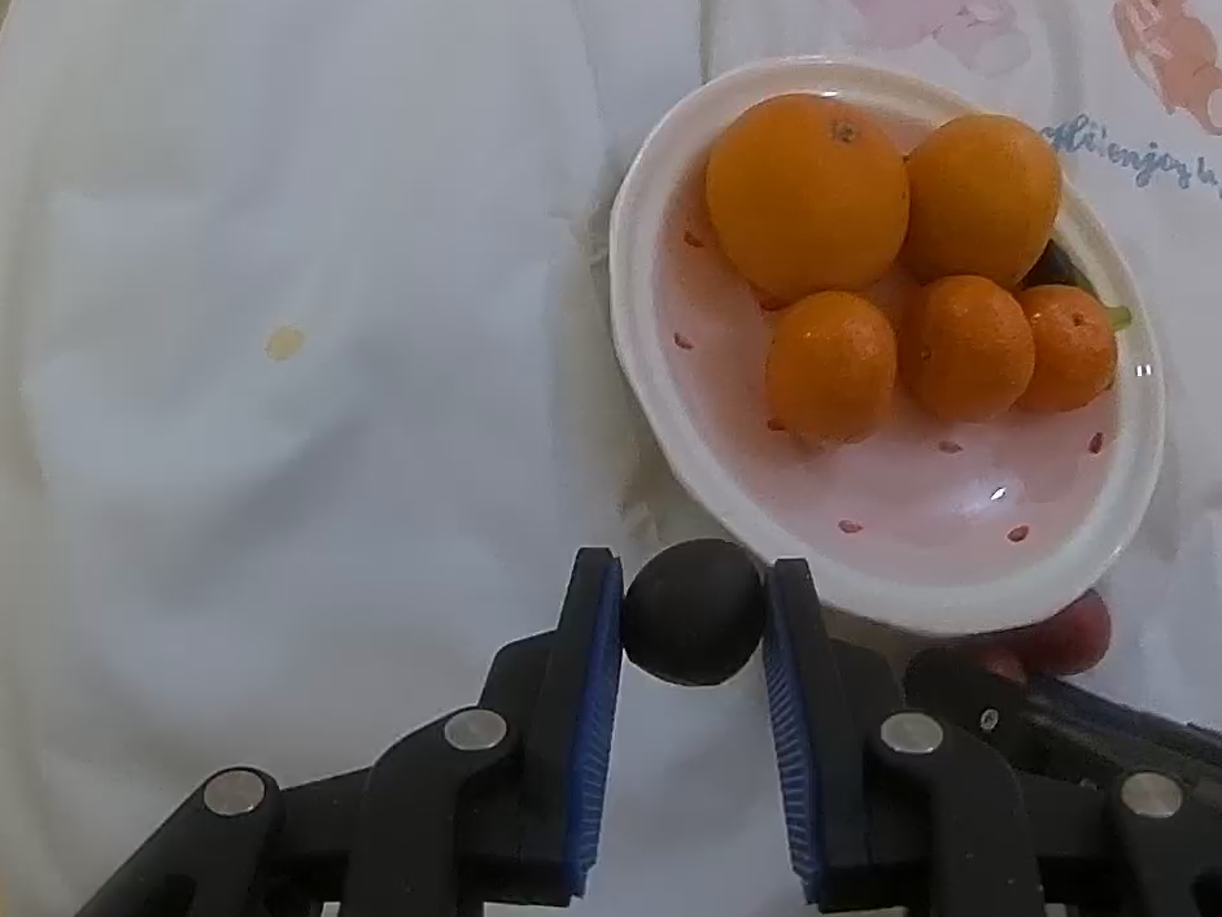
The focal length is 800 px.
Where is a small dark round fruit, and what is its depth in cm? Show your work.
Location: (694, 602)
Edge pixels: (693, 541), (693, 685)
Apparent size = 685 − 541 = 144 px
True size ≈ 2.2 cm
Depth = focal length × true size ÷ apparent size = 800 × 2.2 ÷ 144 = 12.2 cm
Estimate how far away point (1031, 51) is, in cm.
31.9
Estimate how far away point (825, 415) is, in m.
0.209
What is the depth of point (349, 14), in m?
0.222
